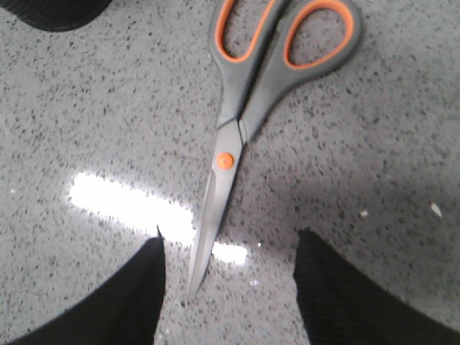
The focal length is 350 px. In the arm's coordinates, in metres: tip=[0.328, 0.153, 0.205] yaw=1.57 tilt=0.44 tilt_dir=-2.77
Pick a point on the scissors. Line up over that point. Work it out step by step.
Scissors: pixel (257, 78)
Going straight down, the gripper lands at: (259, 226)
Offset right in the image ≈ 0.002 m
Offset up in the image ≈ 0.084 m
Image right, in the arm's axes = (cos(yaw), sin(yaw)) = (cos(1.57), sin(1.57)) = (0.001, 1.000)
Image up, in the arm's axes = (-sin(yaw), cos(yaw)) = (-1.000, 0.001)
Move = offset right · image right + offset up · image up = 0.002 · (0.001, 1.000) + 0.084 · (-1.000, 0.001) = (-0.084, 0.002) m
Goal = tip + move = (0.328, 0.153) + (-0.084, 0.002) = (0.244, 0.155) m
Distance to move = √((-0.084)² + 0.002²) = 0.084 m
Already lined up (within 0.02 m)? 0.084 ≥ 0.02, so no
